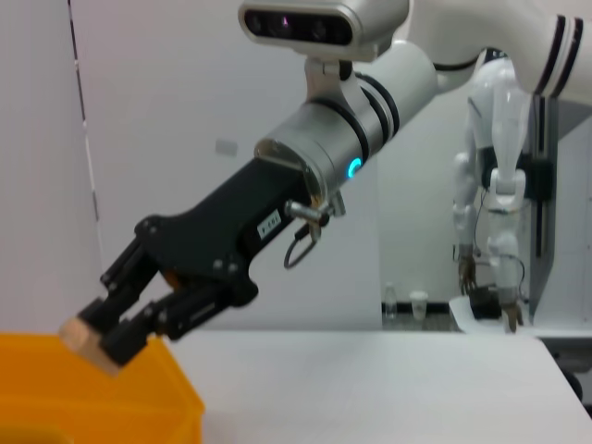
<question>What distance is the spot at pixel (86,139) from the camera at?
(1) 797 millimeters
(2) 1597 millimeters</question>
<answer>(1)</answer>
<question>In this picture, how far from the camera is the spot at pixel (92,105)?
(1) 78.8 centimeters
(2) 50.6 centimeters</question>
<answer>(1)</answer>
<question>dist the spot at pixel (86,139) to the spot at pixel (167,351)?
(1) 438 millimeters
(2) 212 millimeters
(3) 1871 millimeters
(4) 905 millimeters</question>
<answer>(1)</answer>
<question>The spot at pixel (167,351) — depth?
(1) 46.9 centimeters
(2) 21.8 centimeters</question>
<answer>(1)</answer>
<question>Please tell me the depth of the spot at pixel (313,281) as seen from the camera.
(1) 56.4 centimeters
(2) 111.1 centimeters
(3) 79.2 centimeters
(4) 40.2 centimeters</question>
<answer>(3)</answer>
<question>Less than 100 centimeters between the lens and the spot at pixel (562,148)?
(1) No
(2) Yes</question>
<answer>(1)</answer>
